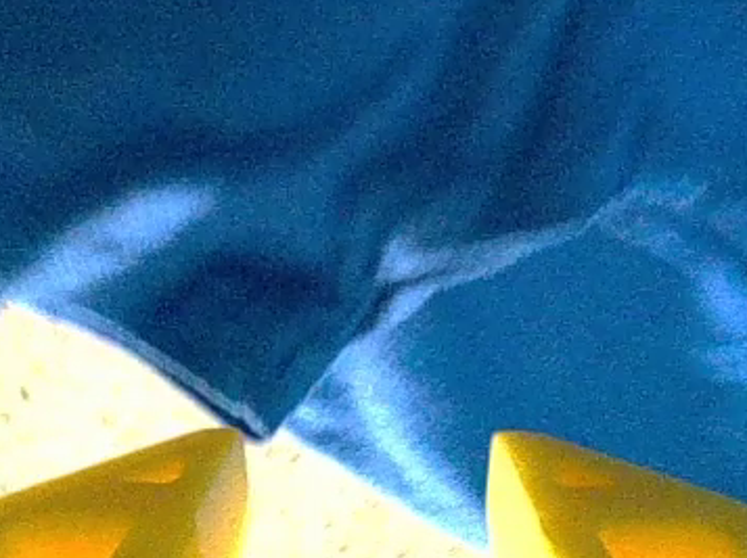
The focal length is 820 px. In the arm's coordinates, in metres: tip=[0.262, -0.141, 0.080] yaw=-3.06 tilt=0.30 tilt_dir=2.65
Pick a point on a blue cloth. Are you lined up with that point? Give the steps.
Blue cloth: at (465, 57)
Where the gripper would land: (280, 169)
Gap right in the picture ≈ 0.035 m
Gap up in the picture ≈ 0.013 m
Picture right, in the arm's axes = (cos(yaw), sin(yaw)) = (cos(-3.06), sin(-3.06)) = (-0.997, -0.082)
Picture up, in the arm's axes = (-sin(yaw), cos(yaw)) = (0.082, -0.997)
Move = gap right * picture right + gap up * picture up = 0.035 * (-0.997, -0.082) + 0.013 * (0.082, -0.997) = (-0.034, -0.016) m
Goal = tip + move = (0.262, -0.141) + (-0.034, -0.016) = (0.228, -0.157) m
Length of the move = sqrt((-0.034)^2 + (-0.016)^2) = 0.038 m
Lined up (within 0.02 m)? 0.038 >= 0.02, so no
